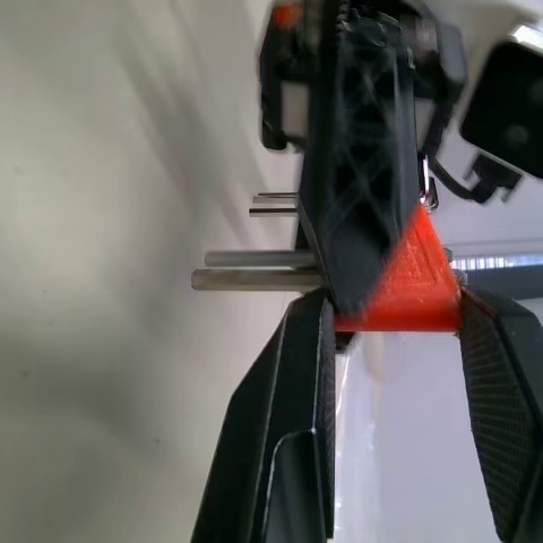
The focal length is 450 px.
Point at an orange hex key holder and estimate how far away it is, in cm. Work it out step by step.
Location: (411, 283)
Edge pixels: (385, 270), (459, 322)
Apparent size = sqrt((459 - 385)**2 + (322 - 270)**2) = 90 px
Physical size ~ 1.9 cm
Depth = focal length * physical size / apparent size = 450 * 1.9 / 90 = 9.5 cm
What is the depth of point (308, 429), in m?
0.06
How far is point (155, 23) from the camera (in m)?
0.22
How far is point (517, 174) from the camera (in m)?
0.17
